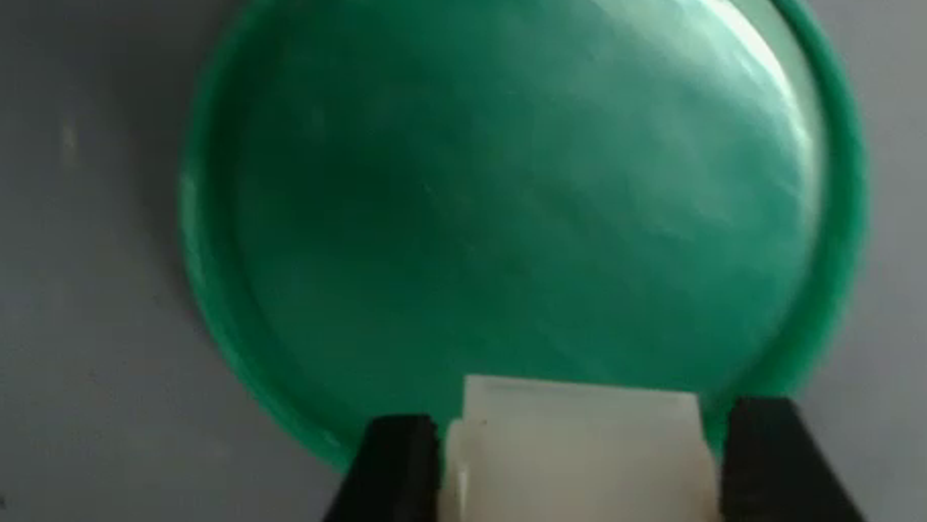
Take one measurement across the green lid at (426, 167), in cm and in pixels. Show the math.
Actual span ≈ 8.7 cm
Edges: (182, 178), (862, 149)
Span in pixels = √((862 - 182)² + (178 - 149)²) = 681 px
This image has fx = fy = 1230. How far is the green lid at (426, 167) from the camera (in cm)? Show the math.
Depth = focal length · actual span / span in pixels = 1230 · 8.7 / 681 = 15.7 cm
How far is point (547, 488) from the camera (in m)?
0.116
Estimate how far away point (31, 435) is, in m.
0.174
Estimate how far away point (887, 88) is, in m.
0.160
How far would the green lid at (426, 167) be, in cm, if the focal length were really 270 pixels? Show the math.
Depth = focal length · actual span / span in pixels = 270 · 8.7 / 681 = 3.4 cm
